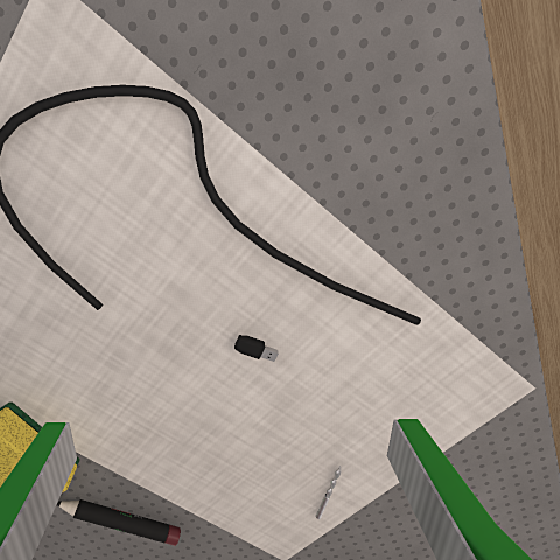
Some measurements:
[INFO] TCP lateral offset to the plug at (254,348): Right 2.0 cm
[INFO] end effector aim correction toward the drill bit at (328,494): Right 9.6 cm, down 25.1 cm
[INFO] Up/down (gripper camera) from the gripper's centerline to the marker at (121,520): Down
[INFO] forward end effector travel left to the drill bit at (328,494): 18.3 cm
